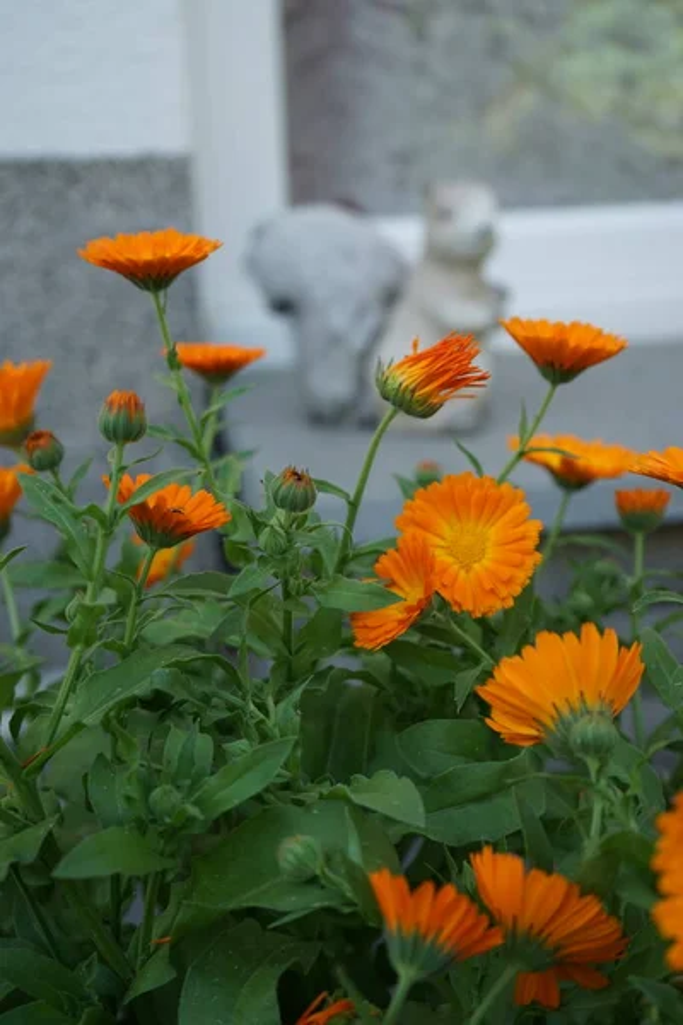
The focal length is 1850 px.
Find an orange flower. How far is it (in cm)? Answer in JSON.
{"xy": [562, 687], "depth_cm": 65.8}
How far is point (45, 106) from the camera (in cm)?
156.1
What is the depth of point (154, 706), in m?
0.745
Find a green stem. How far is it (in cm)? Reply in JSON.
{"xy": [362, 487], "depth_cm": 75.6}
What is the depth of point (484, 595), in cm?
73.8
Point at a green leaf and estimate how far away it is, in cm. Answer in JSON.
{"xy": [113, 855], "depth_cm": 64.0}
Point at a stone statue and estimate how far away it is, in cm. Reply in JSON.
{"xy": [449, 294], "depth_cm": 159.2}
